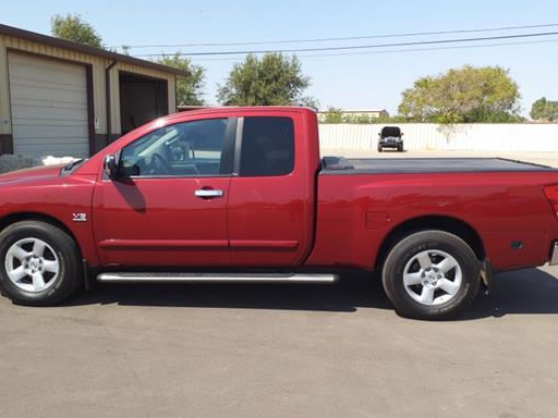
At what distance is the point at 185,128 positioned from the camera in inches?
201

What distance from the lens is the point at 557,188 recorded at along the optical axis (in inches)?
188

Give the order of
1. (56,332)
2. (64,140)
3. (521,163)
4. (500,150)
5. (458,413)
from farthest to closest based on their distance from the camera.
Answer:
(500,150) > (64,140) > (521,163) > (56,332) > (458,413)

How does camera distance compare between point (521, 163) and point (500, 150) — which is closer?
point (521, 163)

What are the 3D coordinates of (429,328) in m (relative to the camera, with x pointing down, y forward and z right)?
(1.01, 4.76, 1.28)

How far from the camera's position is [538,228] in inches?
189

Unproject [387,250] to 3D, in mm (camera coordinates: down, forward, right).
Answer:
(378, 5063, 978)

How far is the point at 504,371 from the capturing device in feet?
12.8

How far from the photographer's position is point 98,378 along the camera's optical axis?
3.73 m

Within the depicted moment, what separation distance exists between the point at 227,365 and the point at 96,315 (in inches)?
65.3

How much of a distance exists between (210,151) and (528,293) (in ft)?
11.6

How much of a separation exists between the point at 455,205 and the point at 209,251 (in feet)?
7.11

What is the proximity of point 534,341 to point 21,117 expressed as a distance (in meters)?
17.1

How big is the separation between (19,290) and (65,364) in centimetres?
154

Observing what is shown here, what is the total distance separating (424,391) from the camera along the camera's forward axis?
3.60 m

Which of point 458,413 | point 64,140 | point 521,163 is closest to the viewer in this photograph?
point 458,413

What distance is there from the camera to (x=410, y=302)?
16.0 ft

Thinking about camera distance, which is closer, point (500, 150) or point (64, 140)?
point (64, 140)

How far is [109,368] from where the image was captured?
3892mm

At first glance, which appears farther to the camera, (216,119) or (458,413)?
(216,119)

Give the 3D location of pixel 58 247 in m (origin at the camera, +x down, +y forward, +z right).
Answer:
(0.35, 5.07, -2.01)

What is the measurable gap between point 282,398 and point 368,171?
7.31ft

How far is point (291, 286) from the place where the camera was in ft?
19.4
